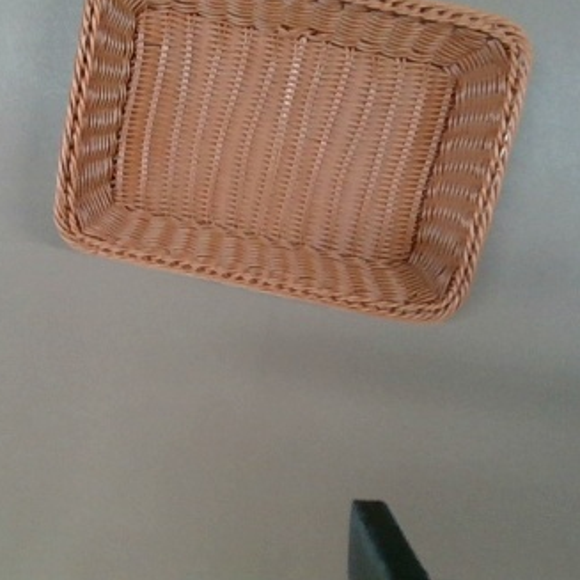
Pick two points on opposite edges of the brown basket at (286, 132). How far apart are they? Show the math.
Actual span ~ 34.4 cm
Edge pixels: (72, 85), (500, 178)
Span in the image = sqrt((500 - 72)**2 + (178 - 85)**2) = 438 px
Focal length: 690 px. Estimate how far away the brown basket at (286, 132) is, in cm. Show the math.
Depth = focal length * actual span / span in the image = 690 * 34.4 / 438 = 54.2 cm
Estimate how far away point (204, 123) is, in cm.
59.8
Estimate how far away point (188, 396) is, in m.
0.654
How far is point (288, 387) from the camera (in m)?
0.649
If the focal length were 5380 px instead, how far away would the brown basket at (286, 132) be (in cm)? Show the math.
Depth = focal length * actual span / span in the image = 5380 * 34.4 / 438 = 422.5 cm
